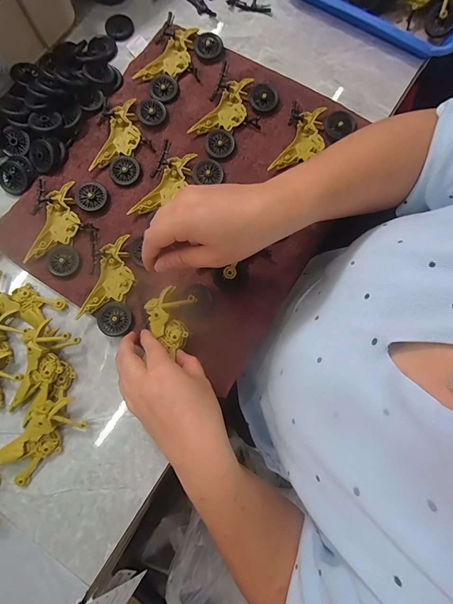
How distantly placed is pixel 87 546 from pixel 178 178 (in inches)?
16.19

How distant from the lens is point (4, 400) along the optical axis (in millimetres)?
342

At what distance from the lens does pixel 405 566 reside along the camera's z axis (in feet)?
0.554

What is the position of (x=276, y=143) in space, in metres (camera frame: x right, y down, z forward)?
(0.064, -0.200, 0.393)

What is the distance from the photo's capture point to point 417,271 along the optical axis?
0.230m

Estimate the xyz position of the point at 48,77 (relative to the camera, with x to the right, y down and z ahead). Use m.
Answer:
(-0.217, -0.274, 0.380)

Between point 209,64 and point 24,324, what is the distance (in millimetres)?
406

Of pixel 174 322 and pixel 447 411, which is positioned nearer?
pixel 447 411

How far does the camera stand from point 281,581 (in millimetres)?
266

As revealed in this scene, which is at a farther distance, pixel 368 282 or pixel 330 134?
pixel 330 134

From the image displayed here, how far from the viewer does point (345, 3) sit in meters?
0.406

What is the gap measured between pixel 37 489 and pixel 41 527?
37 millimetres

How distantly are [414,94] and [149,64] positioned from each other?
70.2 cm

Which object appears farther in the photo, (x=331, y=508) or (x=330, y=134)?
(x=330, y=134)

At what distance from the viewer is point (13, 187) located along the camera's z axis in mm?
387

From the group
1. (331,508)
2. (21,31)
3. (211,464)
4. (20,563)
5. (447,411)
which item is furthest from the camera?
(21,31)

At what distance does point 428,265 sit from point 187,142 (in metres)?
0.307

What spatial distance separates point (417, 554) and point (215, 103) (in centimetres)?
46.4

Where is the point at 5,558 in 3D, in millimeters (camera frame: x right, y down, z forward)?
(-225, 261, 316)

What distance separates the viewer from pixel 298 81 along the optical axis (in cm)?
41.1

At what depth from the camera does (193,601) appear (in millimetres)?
652

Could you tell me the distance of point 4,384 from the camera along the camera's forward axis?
1.137ft

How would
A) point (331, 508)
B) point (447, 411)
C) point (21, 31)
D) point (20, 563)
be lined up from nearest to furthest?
point (447, 411)
point (331, 508)
point (20, 563)
point (21, 31)
